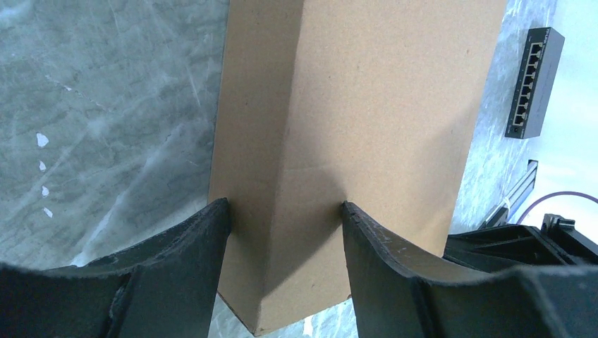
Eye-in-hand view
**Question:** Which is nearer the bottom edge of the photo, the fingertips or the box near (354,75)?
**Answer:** The fingertips are closer to the bottom edge than the box near (354,75).

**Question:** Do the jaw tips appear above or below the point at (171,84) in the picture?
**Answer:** In the picture, the jaw tips are below the point at (171,84).

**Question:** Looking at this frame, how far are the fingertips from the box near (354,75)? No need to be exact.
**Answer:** The box near (354,75) is 7 centimeters away.

